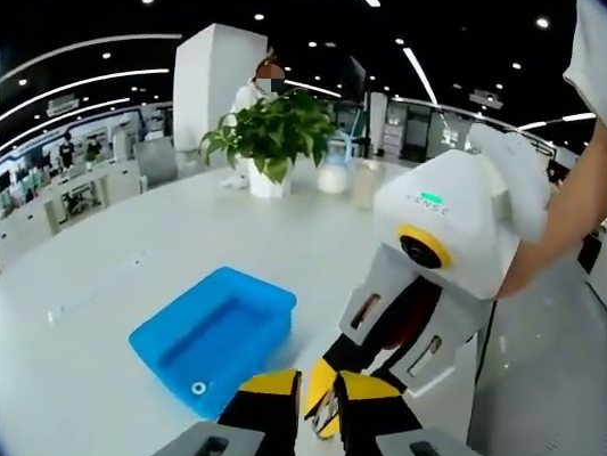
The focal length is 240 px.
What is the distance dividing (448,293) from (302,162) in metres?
1.29

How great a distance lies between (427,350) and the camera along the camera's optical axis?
0.11 metres

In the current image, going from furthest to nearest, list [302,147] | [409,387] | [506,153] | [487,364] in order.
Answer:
[302,147] > [487,364] > [409,387] > [506,153]

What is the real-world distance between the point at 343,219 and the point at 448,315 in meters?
0.50

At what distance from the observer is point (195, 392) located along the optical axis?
186mm

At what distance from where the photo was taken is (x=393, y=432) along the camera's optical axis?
0.164 feet

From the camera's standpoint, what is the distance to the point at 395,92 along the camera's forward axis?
5.14 meters

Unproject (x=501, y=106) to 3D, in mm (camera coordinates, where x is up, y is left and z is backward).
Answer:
(2778, -4070, -3309)

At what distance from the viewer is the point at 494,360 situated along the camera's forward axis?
0.21 meters

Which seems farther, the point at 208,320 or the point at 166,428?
the point at 208,320

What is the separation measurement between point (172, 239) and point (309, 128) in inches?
17.71

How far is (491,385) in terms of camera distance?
0.577 ft

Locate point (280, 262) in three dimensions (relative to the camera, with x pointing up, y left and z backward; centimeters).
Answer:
(-6.1, 4.0, -41.9)

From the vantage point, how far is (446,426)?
14.5 centimetres

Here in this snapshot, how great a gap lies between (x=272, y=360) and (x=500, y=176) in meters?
0.26

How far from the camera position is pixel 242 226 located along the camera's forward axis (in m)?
0.55

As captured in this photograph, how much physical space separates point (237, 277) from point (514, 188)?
30.0 cm

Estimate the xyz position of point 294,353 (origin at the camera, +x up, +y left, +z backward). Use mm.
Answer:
(-143, 12, -247)

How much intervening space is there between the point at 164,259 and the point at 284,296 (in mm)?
294

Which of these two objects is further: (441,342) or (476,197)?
(441,342)

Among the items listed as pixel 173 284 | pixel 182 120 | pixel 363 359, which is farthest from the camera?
pixel 182 120

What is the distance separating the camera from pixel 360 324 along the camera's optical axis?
0.14m

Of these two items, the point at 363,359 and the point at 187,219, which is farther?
the point at 187,219
